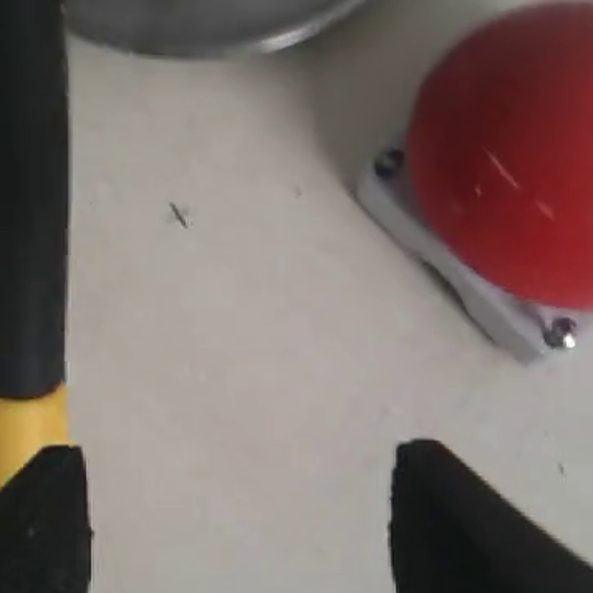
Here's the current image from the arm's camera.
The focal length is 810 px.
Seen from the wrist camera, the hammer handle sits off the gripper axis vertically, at 35 millimetres up.
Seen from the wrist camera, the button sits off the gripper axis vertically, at 29 millimetres up.
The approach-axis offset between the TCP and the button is 107 millimetres.
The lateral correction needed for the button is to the right.
